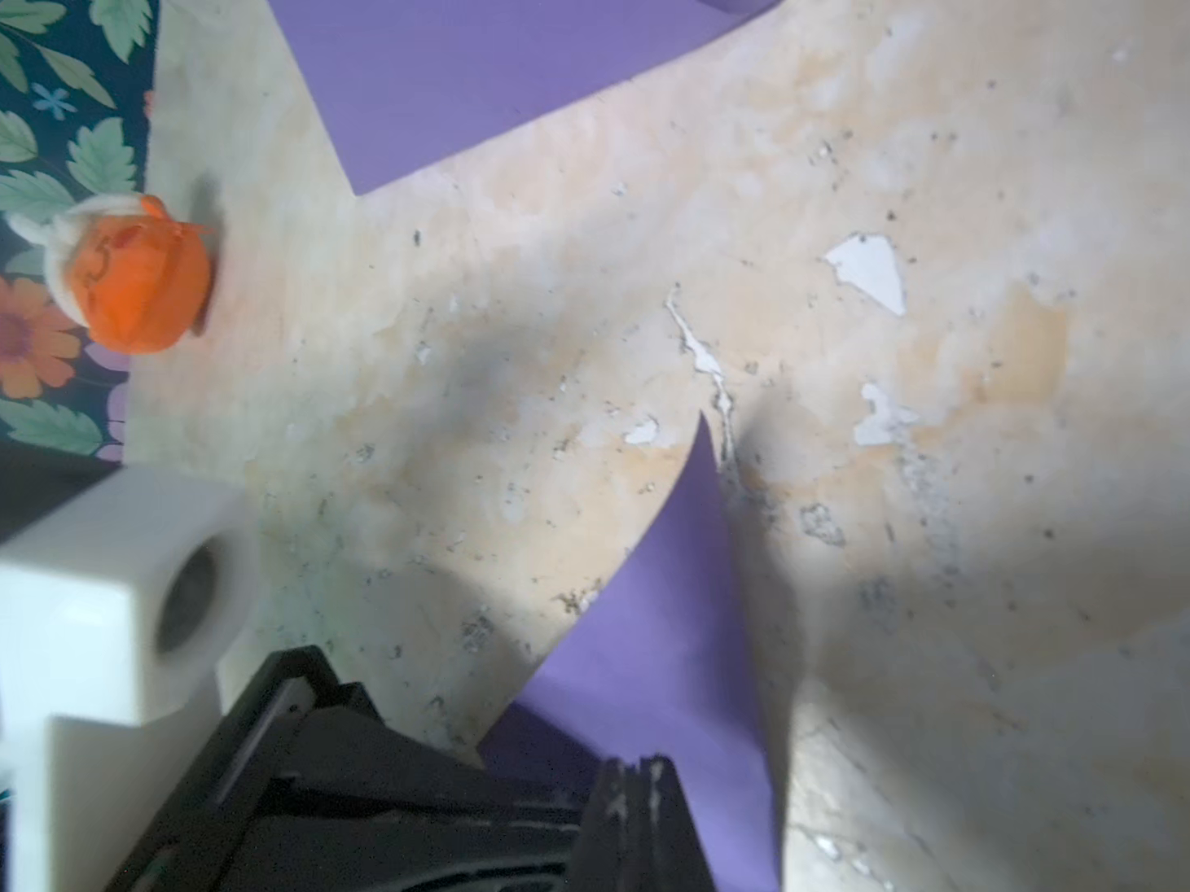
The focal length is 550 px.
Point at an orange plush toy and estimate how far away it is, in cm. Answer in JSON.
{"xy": [127, 266], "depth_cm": 33.1}
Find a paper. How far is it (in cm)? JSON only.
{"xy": [643, 686], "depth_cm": 12.4}
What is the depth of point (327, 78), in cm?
18.7
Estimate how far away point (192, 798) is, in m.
0.123
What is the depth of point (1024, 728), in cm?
9.4
